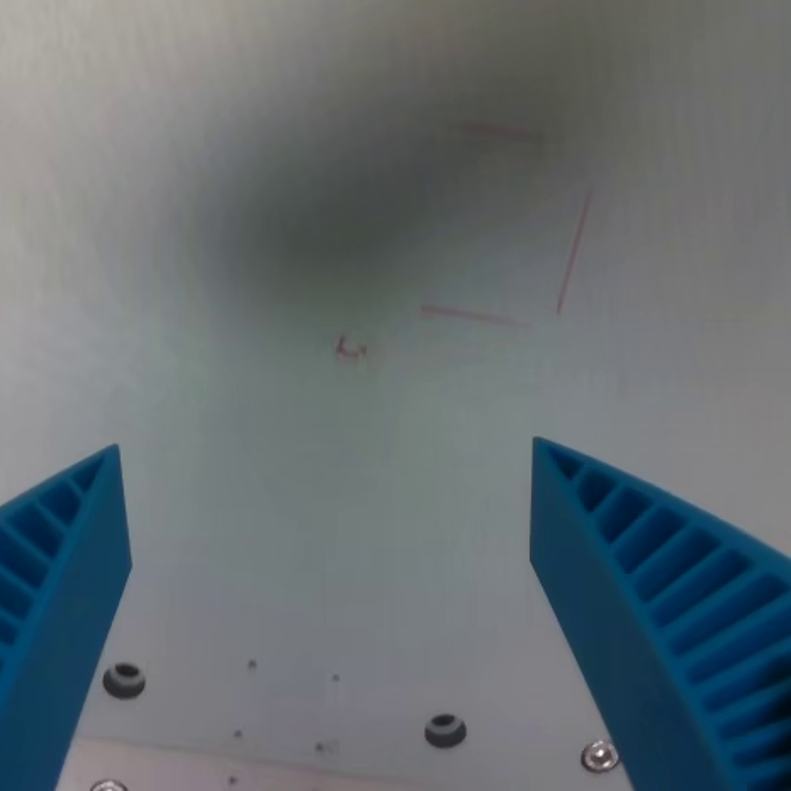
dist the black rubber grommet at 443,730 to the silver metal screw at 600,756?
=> Roughly 6.8 cm.
